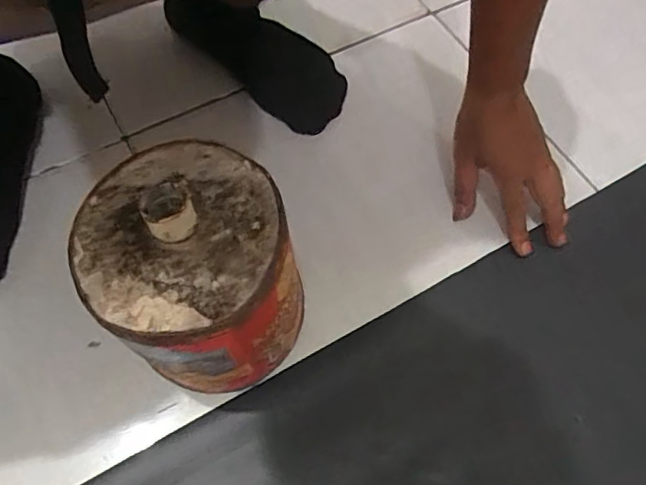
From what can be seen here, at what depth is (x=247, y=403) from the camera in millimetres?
470

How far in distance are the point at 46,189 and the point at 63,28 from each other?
0.657 feet

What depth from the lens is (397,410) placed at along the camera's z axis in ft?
1.574

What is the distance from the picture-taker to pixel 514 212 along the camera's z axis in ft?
1.728

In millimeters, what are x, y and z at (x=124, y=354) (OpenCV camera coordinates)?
(-171, 97, 478)

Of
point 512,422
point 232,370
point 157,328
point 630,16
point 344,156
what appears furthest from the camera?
point 630,16

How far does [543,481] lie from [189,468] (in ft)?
0.926

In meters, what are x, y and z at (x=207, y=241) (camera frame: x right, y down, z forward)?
(-0.077, -0.001, 0.368)

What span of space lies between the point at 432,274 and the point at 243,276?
9.03 inches

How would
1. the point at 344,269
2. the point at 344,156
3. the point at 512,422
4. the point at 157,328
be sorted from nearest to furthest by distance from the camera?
the point at 157,328 < the point at 512,422 < the point at 344,269 < the point at 344,156

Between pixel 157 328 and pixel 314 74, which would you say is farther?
pixel 314 74

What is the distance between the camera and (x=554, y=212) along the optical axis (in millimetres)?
534

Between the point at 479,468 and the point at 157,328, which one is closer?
the point at 157,328

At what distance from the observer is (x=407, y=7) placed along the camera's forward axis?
692 mm

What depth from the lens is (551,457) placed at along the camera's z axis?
0.449 m

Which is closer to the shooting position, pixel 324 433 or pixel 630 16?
pixel 324 433

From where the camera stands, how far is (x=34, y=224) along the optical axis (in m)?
0.540

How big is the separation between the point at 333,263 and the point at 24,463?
0.997ft

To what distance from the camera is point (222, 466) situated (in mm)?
449

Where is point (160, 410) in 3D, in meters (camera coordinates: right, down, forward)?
(-0.135, 0.139, 0.462)

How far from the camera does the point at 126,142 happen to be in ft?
1.910

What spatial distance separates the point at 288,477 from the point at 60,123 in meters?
0.431

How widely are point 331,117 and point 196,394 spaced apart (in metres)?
0.320
